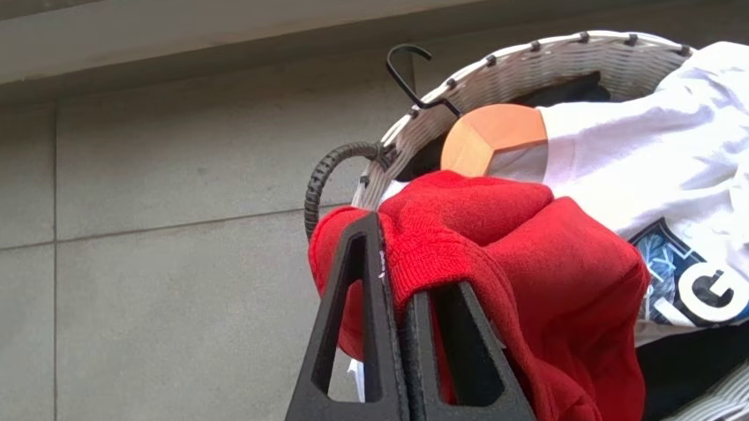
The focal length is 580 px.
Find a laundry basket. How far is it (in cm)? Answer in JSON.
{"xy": [633, 57], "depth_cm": 49.7}
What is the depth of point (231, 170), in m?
0.899
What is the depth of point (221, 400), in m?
0.847
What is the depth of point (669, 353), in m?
0.458
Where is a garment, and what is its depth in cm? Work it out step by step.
Pixel: (700, 166)
Edges: (656, 89), (741, 321)
Apparent size = sqrt((741 - 656)^2 + (321 - 89)^2) = 247 px
Real size ≈ 19.0 cm
Distance = focal length * real size / apparent size = 580 * 19.0 / 247 = 44.6 cm
